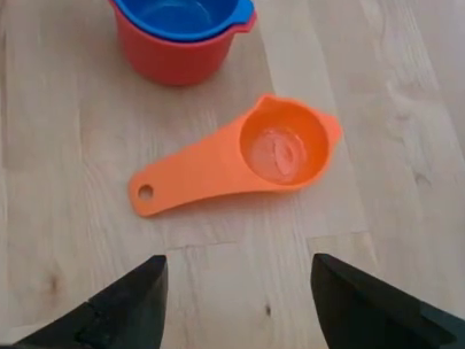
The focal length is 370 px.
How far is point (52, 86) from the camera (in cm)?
25.1
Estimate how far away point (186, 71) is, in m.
0.242
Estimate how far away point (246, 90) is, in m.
0.270
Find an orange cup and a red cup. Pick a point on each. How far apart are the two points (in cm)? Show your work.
Orange cup: pixel (265, 155), depth ≈ 25.1 cm
Red cup: pixel (173, 63), depth ≈ 23.3 cm
Difference across the image ≈ 8.2 cm
Depth difference = 25.1 - 23.3 = 1.8 cm
Distance = √(difference across the image² + depth difference²) = √(8.2² + 1.8²) = 8.4 cm
